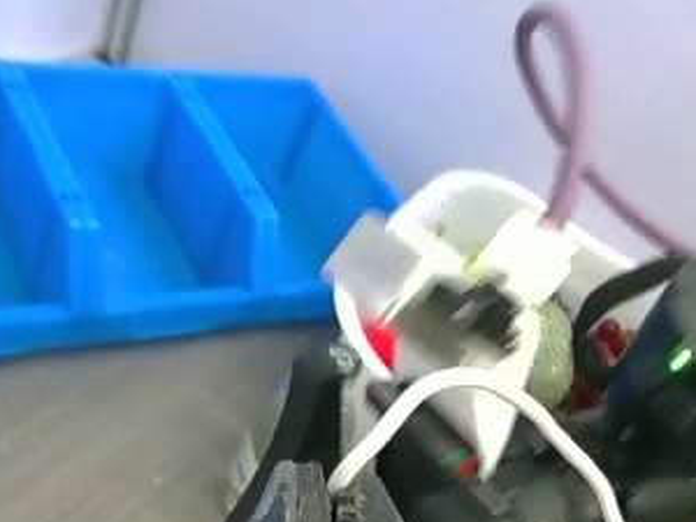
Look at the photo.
The camera sees point x=451, y=147 at a depth of 914 mm.
Seen from the camera, point x=595, y=244 lies at a depth of 861 mm.
From the viewpoint of this photo, point x=518, y=263 is 252 mm away.
